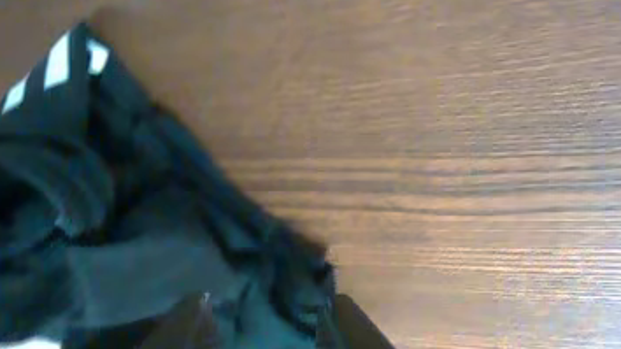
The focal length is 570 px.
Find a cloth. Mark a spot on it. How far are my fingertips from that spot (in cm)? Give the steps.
Where the fingertips would meet: pixel (262, 321), depth: about 9.5 cm
Cloth: pixel (35, 227), depth: about 28.1 cm
Ahead = object depth - fingertip depth = 28.1 - 9.5 = 18.6 cm
Right of the fingertips: about -11.2 cm
Down from the fingertips: about 2.2 cm
Distance = sqrt(ahead^2 + right^2 + down^2) = sqrt(18.6^2 + (-11.2)^2 + 2.2^2) = 21.8 cm
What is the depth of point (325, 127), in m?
0.307
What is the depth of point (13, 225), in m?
0.281
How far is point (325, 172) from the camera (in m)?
0.309
